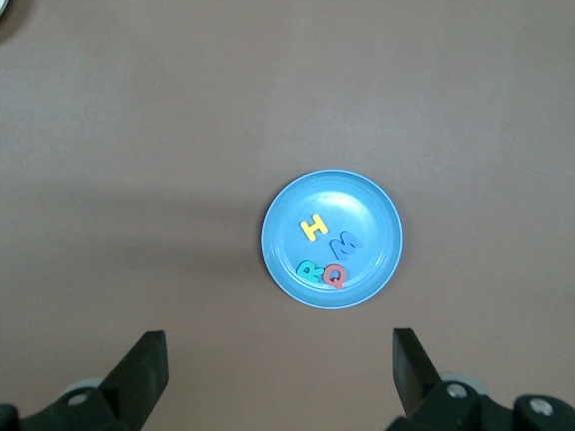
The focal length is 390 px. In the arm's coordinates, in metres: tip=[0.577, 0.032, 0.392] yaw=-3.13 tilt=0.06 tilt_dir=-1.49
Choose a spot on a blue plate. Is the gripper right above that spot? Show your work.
Blue plate: at (331, 229)
Where the gripper would land: (297, 221)
Error right in the image ≈ 0.048 m
Error up in the image ≈ -0.014 m
Image right, in the arm's axes = (cos(yaw), sin(yaw)) = (cos(-3.13), sin(-3.13)) = (-1.000, -0.012)
Image up, in the arm's axes = (-sin(yaw), cos(yaw)) = (0.012, -1.000)
Move = error right * image right + error up * image up = 0.048 * (-1.000, -0.012) + (-0.014) * (0.012, -1.000) = (-0.048, 0.013) m
Target = tip + move = (0.577, 0.032) + (-0.048, 0.013) = (0.529, 0.045) m
Length of the move = sqrt((-0.048)^2 + 0.013^2) = 0.050 m
Lined up (within 0.02 m)? 0.050 >= 0.02, so no
